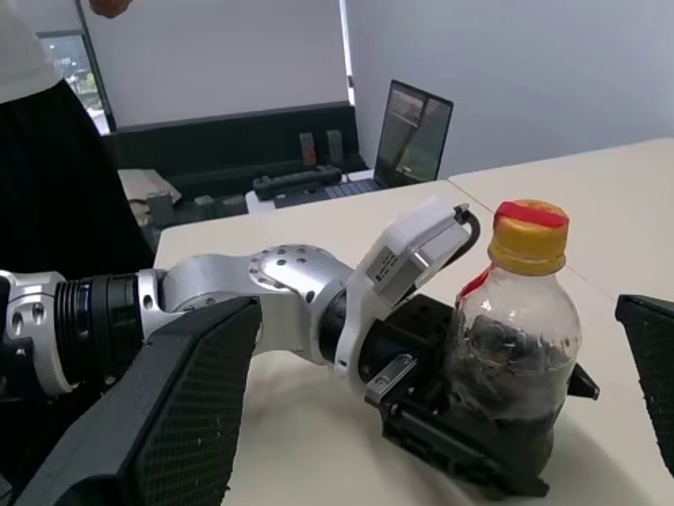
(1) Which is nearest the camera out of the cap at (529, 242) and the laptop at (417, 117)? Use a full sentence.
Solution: From the camera's viewpoint, the closer of the cap at (529, 242) and the laptop at (417, 117) is the cap.
